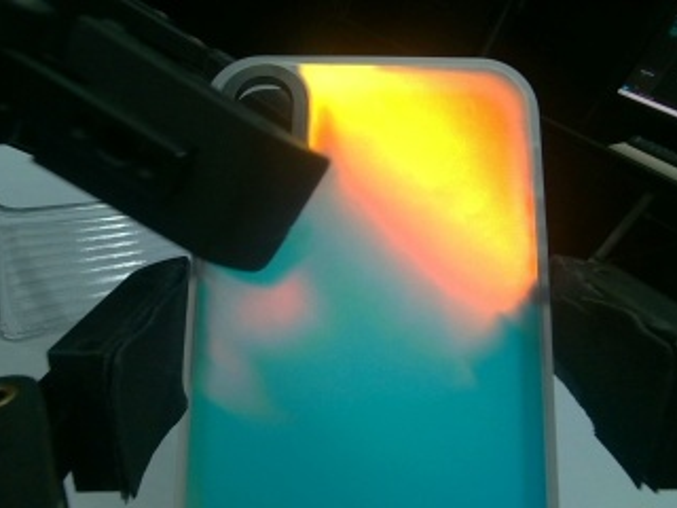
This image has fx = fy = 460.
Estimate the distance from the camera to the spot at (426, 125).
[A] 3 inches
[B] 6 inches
A
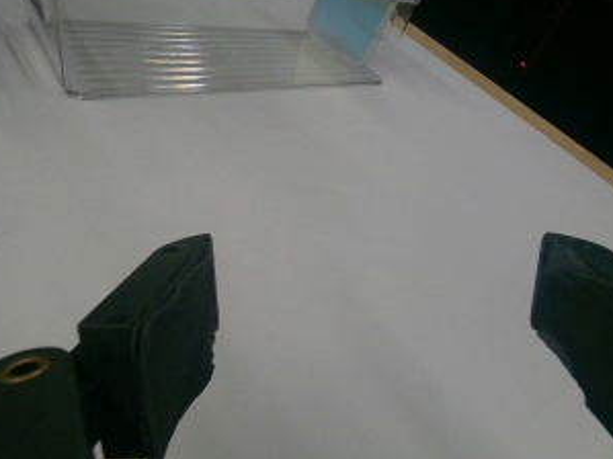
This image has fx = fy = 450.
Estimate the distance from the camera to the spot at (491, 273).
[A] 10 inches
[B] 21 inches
A
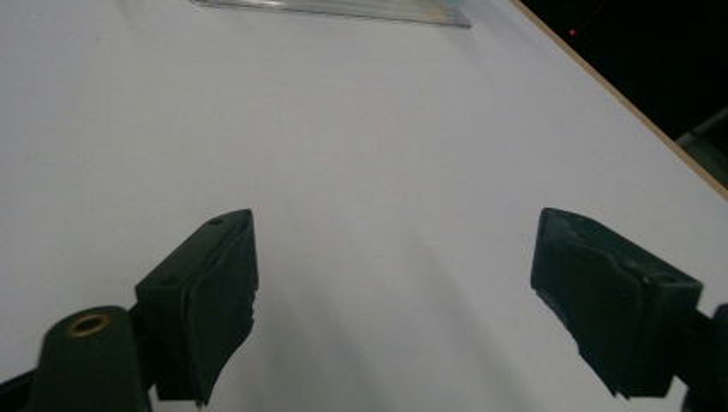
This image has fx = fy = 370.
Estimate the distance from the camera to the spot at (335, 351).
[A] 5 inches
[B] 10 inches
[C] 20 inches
A
